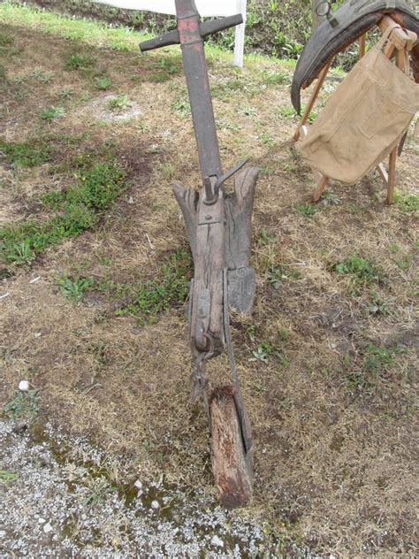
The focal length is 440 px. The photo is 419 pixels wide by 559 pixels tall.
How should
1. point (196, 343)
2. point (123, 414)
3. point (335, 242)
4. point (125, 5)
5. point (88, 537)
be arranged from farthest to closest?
point (125, 5)
point (335, 242)
point (123, 414)
point (88, 537)
point (196, 343)

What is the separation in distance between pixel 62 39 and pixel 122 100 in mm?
1895

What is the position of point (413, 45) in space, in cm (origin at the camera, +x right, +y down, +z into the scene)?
(128, -147, 278)

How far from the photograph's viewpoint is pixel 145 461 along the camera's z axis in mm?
2412

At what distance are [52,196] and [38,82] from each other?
221cm

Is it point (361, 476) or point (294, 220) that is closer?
point (361, 476)

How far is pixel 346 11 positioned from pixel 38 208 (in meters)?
2.80

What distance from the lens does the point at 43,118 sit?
185 inches

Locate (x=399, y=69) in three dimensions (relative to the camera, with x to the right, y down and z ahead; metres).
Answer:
(1.18, -1.30, 2.72)

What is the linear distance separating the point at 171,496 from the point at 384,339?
1675 mm

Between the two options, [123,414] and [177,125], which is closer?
[123,414]

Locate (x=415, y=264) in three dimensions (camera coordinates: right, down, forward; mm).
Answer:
(1578, -118, 3373)

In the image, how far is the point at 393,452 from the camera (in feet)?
7.98

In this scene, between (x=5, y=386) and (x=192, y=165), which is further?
(x=192, y=165)

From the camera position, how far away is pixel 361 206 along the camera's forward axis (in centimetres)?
379

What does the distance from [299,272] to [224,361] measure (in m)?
0.94

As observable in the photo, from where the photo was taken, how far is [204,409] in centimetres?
258

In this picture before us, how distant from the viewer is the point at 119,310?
3072 millimetres

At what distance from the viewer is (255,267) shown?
10.8 feet

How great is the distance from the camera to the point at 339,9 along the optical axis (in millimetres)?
3102

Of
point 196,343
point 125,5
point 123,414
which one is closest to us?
point 196,343

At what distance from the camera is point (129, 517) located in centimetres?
222

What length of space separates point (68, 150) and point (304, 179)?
7.52ft
